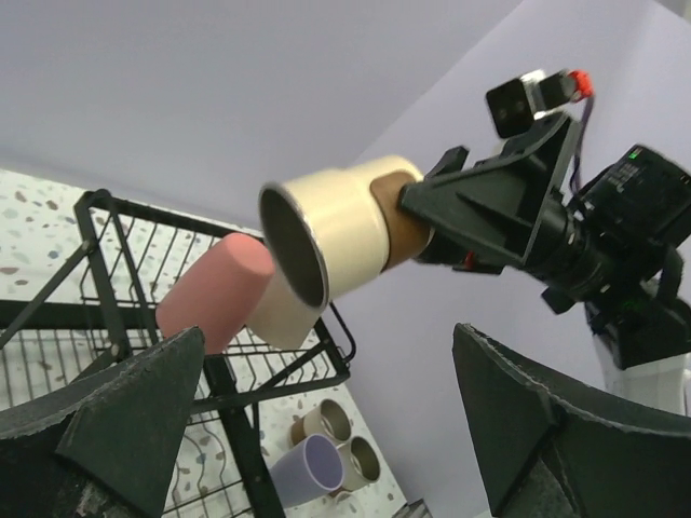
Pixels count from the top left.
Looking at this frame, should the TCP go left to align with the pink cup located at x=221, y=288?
yes
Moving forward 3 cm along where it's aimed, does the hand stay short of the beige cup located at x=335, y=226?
yes
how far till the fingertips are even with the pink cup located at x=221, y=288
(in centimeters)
14 cm
